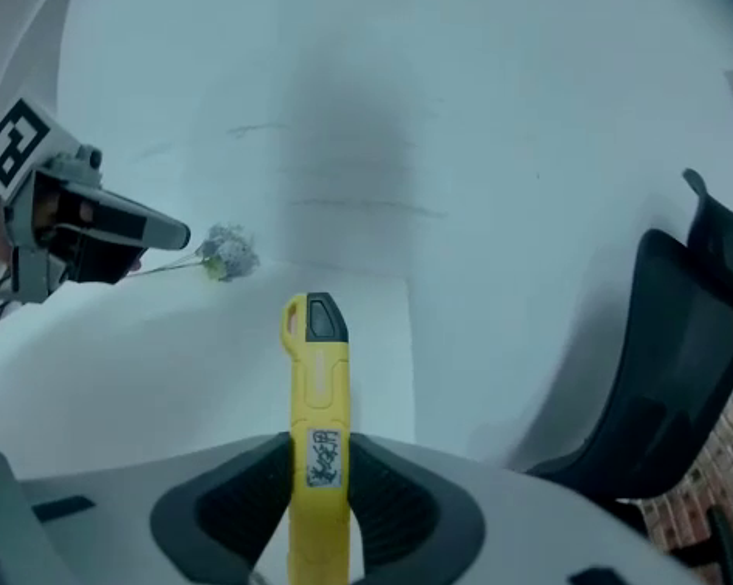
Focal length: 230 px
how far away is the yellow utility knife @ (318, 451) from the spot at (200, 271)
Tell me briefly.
Just about 48.7 cm.
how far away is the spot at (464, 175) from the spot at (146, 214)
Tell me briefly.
Just about 48.1 cm.
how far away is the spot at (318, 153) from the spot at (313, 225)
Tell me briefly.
Just about 14.5 cm.
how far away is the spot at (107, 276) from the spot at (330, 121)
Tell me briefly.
Just about 44.3 cm.
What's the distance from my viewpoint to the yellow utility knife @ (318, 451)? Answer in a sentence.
It's 9.1 cm away.
